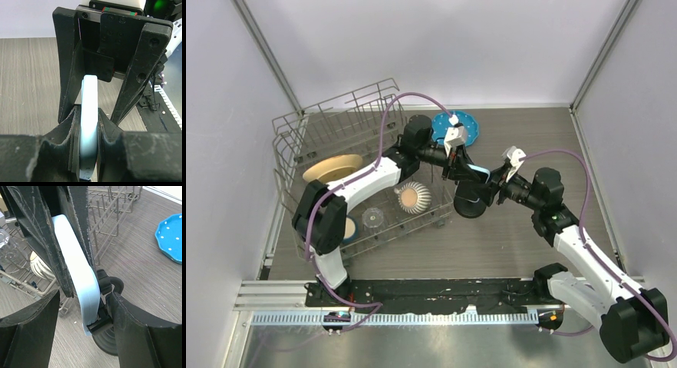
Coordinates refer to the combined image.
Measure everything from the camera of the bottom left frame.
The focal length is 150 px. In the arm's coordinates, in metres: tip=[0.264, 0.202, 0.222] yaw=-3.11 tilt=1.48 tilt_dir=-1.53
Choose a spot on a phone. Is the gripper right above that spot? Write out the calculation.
Phone: pixel (79, 281)
Going straight down, the gripper lands at: (84, 294)
Gap right in the image ≈ 0.008 m, after correcting for the viewing angle (in raw pixels, the point is left of the landing spot)
Gap up in the image ≈ -0.025 m, after correcting for the viewing angle (in raw pixels, the point is above the landing spot)
Image right, in the arm's axes = (cos(yaw), sin(yaw)) = (cos(-3.11), sin(-3.11)) = (-1.000, -0.032)
Image up, in the arm's axes = (-sin(yaw), cos(yaw)) = (0.032, -1.000)
Move = gap right * image right + gap up * image up = 0.008 * (-1.000, -0.032) + (-0.025) * (0.032, -1.000) = (-0.009, 0.025) m
New position = tip + move = (0.264, 0.202) + (-0.009, 0.025) = (0.255, 0.227) m
Length of the move = sqrt((-0.009)^2 + 0.025^2) = 0.027 m
Lined up (within 0.02 m)? 0.027 >= 0.02, so no
